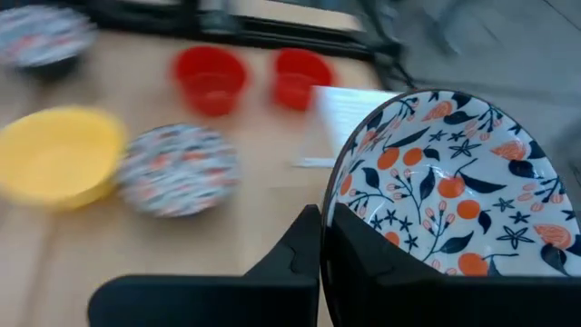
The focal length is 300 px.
1. To move the yellow bowl seen at x=61, y=143 toward the middle of the image, do I slide it left or right?
A. left
B. right
B.
2. If you push the yellow bowl seen at x=61, y=143 toward the centre of the photo, on which side of it are you, left or right?
A. left
B. right
A.
